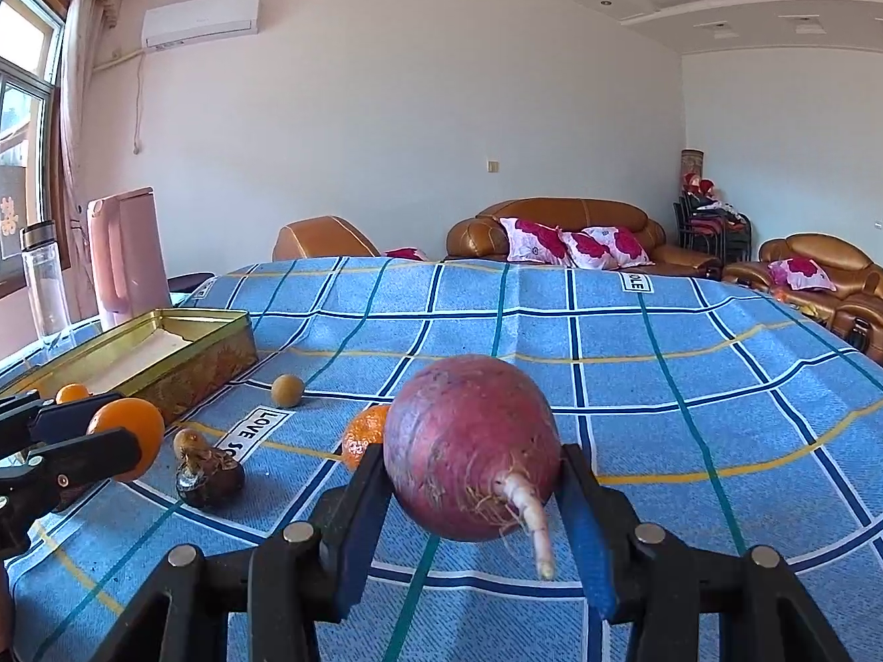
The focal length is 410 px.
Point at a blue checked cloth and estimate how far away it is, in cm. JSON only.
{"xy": [740, 428], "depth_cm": 23.3}
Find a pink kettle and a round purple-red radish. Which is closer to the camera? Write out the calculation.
Pink kettle: at (124, 284), depth: about 43.1 cm
Round purple-red radish: at (471, 434), depth: about 9.2 cm
Compare the depths: 9.2 < 43.1
Closer: round purple-red radish
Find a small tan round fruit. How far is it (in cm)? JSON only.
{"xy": [286, 392], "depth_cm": 29.5}
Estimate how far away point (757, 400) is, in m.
0.250
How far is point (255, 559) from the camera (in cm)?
6.4
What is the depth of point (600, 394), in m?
0.307
